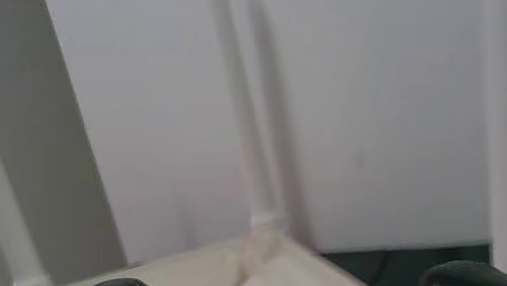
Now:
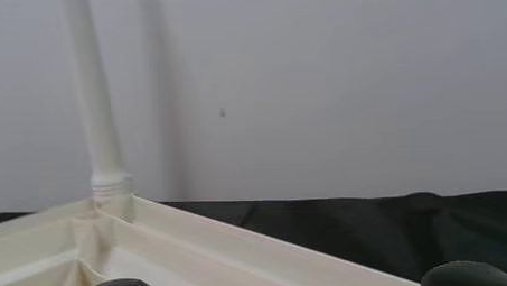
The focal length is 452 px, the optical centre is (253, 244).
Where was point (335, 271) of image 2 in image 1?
out of view
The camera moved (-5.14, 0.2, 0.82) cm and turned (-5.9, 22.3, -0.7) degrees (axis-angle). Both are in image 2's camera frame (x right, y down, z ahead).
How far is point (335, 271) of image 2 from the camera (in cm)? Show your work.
Match in image 1: out of view, so can't triangulate
Depth ≈ 29.0 cm
